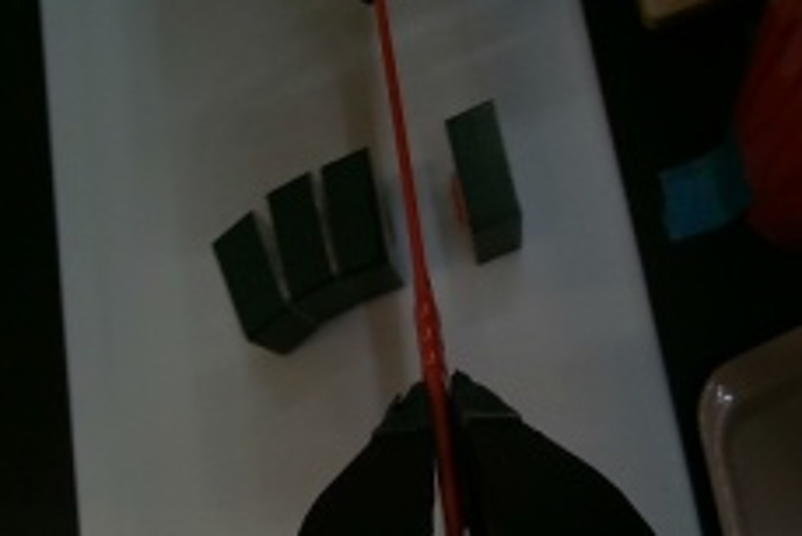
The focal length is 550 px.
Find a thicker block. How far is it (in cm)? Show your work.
Pixel: (365, 268)
Edges: (331, 233), (379, 221)
Span in pixels = √((379 - 331)² + (233 - 221)²) = 49 px
Real span ≈ 1.9 cm
Depth = focal length · real span / span in pixels = 550 · 1.9 / 49 = 21.3 cm
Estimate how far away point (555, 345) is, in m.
0.238
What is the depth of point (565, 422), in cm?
23.4
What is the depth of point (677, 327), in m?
0.231
